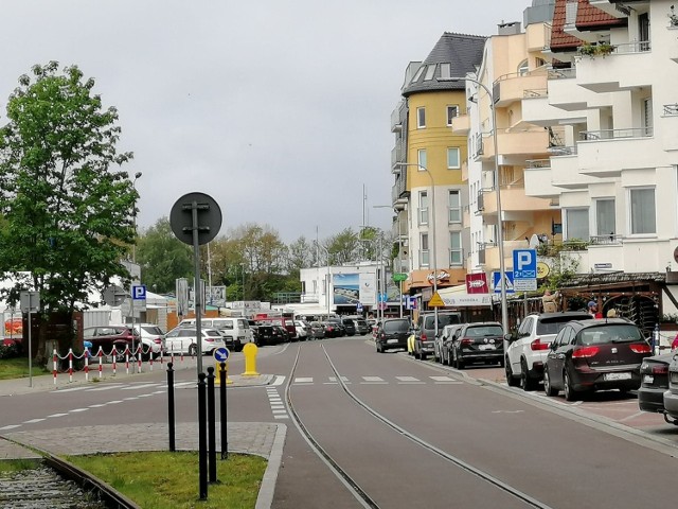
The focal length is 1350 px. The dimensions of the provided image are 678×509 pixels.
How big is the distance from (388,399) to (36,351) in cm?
2454

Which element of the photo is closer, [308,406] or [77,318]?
[308,406]

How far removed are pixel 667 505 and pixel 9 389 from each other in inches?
1214

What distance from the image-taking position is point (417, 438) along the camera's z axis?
1923cm

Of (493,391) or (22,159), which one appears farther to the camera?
(22,159)

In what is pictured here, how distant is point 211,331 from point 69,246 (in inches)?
869

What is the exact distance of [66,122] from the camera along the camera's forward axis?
161 feet

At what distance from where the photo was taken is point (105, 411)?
27391mm

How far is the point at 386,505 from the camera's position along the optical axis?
1198 cm

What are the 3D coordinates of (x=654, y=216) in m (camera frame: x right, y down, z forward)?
(9.67, -1.15, 41.34)

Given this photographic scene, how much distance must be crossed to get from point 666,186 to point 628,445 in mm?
24600

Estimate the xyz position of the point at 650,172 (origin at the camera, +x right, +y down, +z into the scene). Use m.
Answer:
(9.64, -2.54, 41.62)

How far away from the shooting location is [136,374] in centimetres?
4819

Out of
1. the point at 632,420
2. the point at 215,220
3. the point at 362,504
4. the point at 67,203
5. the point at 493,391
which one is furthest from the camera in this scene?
the point at 67,203

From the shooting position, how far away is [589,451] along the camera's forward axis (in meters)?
16.8

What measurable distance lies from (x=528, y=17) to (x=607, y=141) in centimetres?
2971

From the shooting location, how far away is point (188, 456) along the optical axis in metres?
16.7

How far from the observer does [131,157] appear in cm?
5125

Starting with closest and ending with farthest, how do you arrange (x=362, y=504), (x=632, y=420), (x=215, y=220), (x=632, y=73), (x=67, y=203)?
1. (x=362, y=504)
2. (x=215, y=220)
3. (x=632, y=420)
4. (x=632, y=73)
5. (x=67, y=203)

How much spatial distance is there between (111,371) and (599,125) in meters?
20.3

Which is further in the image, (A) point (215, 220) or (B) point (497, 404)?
(B) point (497, 404)

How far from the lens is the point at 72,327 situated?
5097 centimetres

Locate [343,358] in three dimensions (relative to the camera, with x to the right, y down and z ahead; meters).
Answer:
(0.22, 4.72, 60.94)
